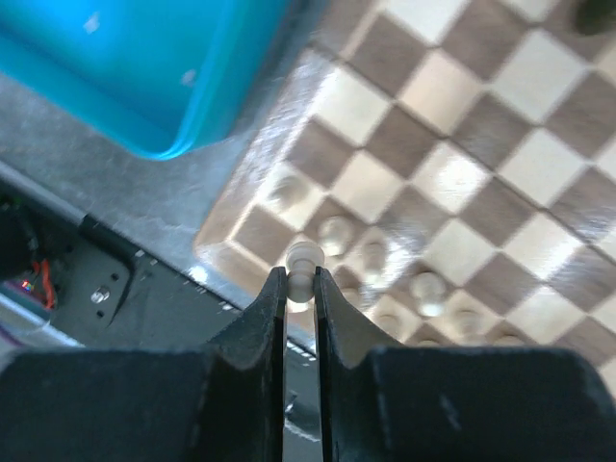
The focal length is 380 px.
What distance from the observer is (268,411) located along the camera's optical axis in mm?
61

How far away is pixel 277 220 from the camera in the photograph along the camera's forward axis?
0.218 m

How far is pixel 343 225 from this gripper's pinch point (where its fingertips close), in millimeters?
69

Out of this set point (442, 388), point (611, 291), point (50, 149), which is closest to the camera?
point (442, 388)

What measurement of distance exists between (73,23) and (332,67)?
165 mm

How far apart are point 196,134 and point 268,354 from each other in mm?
139

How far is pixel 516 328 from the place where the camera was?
0.213m

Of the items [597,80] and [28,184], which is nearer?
[597,80]

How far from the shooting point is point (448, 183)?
192mm

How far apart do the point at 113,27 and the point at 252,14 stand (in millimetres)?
109

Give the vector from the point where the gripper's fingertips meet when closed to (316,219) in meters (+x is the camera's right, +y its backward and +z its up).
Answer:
(0.008, -0.064, 0.025)

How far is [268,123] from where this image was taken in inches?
7.85

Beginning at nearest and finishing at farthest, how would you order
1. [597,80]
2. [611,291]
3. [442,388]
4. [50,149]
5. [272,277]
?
[442,388]
[272,277]
[597,80]
[611,291]
[50,149]

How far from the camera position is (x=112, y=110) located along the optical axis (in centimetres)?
21.4

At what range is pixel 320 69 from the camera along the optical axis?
0.605ft

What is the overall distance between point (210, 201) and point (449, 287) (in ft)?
0.519

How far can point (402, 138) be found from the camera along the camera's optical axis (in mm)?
188

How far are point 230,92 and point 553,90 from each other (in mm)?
154

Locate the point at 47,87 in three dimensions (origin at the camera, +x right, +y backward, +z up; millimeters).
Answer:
(-140, -201, 78)

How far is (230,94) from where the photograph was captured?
0.642 feet

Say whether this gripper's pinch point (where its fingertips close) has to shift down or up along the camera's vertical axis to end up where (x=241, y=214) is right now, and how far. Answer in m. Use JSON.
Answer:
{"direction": "up", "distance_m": 0.028}

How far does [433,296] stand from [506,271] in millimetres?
41

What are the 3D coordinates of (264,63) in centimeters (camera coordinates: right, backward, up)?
(-2.4, -21.3, 9.6)

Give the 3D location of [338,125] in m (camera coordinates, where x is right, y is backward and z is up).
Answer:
(0.016, -0.192, 0.054)

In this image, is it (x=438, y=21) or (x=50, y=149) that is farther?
(x=50, y=149)

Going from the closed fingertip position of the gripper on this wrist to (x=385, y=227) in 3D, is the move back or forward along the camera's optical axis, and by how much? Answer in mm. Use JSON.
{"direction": "forward", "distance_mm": 58}
